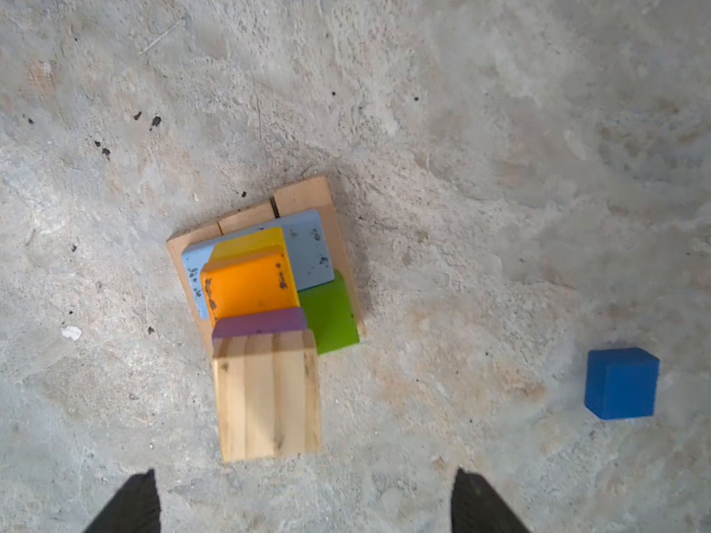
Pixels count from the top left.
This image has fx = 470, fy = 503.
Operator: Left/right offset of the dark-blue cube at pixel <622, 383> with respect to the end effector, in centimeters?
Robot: Right: 16.8 cm.
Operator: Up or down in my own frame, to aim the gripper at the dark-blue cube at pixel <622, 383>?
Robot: Down.
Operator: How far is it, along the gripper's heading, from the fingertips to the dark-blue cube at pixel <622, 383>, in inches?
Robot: 4.8 in.
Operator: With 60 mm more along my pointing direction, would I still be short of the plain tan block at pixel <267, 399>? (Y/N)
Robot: N.
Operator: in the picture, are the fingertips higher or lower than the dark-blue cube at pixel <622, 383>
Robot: Lower.
